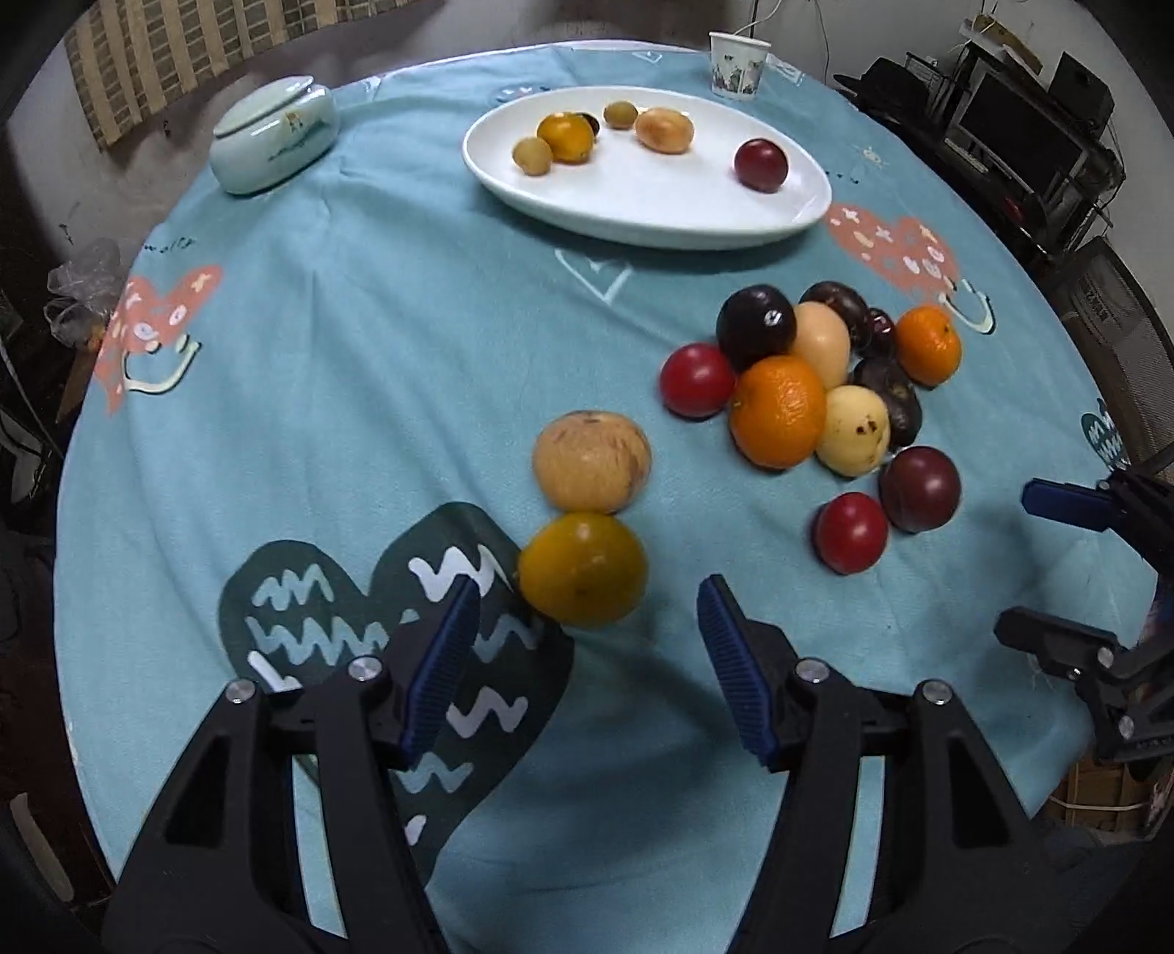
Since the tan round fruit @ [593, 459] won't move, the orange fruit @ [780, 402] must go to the left in the image to meet it.
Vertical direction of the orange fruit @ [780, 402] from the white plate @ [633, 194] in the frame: down
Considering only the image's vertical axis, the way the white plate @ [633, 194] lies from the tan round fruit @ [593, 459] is up.
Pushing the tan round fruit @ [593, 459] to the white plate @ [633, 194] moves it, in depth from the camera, farther
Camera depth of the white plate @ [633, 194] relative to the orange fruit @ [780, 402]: farther.
